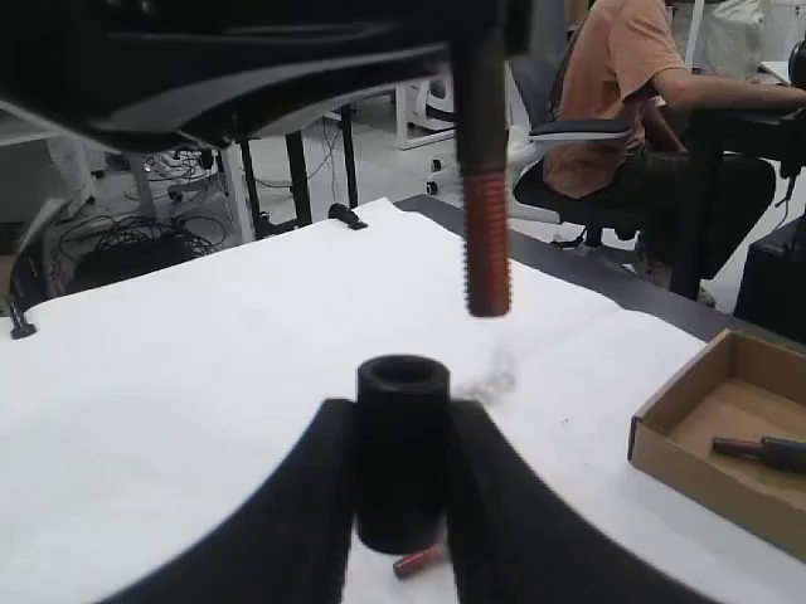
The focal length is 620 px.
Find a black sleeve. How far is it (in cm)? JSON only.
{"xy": [403, 453], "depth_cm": 10.6}
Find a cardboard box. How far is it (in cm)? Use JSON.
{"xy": [686, 423], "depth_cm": 46.9}
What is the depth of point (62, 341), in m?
0.61
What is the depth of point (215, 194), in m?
3.03
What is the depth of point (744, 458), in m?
0.44
